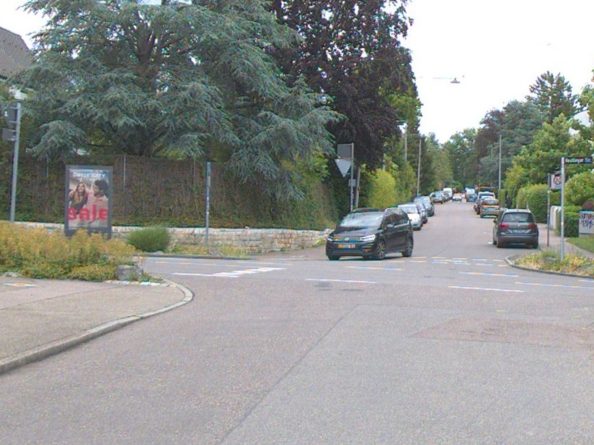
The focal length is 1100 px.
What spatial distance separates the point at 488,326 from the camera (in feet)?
45.2

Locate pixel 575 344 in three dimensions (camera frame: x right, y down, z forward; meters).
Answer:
(3.09, 1.31, 12.07)

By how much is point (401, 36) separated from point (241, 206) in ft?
61.7

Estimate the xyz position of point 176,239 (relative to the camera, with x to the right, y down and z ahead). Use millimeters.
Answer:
(-4119, 562, 39032)

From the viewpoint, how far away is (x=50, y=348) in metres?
11.8

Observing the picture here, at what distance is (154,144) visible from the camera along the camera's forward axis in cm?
4052

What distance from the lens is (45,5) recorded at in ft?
125

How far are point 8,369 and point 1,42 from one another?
57.4 m

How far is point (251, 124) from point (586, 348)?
3101 cm

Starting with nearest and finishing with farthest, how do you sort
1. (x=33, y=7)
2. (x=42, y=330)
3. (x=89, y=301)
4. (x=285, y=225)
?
(x=42, y=330) → (x=89, y=301) → (x=33, y=7) → (x=285, y=225)

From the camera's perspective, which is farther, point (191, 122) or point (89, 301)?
point (191, 122)

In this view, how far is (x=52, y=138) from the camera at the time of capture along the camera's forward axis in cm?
3743

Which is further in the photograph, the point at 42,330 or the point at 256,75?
the point at 256,75

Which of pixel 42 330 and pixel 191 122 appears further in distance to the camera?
pixel 191 122

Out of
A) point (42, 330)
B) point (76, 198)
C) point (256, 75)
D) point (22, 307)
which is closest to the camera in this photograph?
point (42, 330)

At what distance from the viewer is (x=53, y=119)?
128 ft

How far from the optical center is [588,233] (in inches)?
2013

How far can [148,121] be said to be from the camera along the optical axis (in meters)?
40.1

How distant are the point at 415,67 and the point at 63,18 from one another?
85.0 feet

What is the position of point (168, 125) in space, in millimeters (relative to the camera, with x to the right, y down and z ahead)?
(-4269, -3117, 37990)

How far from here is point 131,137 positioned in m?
39.7

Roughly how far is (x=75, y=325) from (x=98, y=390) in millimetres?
4574

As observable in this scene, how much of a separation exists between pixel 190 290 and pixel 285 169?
2251 centimetres
